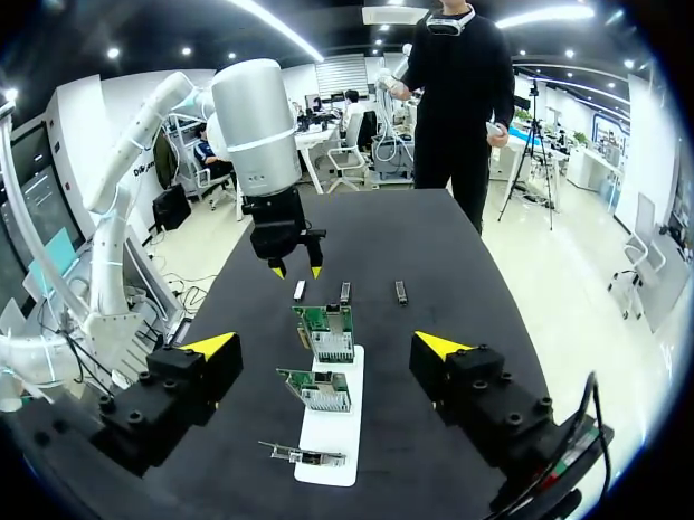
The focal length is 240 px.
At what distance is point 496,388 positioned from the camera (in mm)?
55

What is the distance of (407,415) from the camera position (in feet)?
0.886

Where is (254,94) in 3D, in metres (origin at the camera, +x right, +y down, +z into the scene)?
(-0.108, -0.198, 0.215)

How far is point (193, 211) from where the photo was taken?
115.03 inches

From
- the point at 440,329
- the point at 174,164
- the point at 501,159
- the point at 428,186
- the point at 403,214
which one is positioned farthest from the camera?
the point at 174,164

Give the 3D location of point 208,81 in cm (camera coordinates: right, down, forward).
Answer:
(-283.9, -375.6, 322.5)

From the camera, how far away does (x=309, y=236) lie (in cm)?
38.9

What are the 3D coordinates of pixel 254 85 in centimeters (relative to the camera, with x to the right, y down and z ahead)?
(-10.7, -20.8, 20.8)

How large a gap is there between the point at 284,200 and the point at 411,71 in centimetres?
85.5

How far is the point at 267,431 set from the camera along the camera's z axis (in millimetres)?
263

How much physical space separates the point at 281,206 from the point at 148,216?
363.7 centimetres

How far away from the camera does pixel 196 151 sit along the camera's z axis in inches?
95.75

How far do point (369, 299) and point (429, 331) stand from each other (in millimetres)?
131

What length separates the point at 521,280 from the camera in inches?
54.55

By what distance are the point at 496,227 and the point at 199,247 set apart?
9.760 ft

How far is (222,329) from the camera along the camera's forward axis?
0.416 meters

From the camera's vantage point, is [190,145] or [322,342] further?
[190,145]

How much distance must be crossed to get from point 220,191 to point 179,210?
0.750 metres

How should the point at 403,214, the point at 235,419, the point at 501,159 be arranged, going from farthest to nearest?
the point at 501,159 > the point at 403,214 > the point at 235,419

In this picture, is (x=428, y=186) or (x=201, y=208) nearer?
(x=428, y=186)

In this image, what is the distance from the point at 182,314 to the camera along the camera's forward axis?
4.602 ft

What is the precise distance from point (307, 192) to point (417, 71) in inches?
86.04

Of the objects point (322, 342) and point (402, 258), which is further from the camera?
point (402, 258)
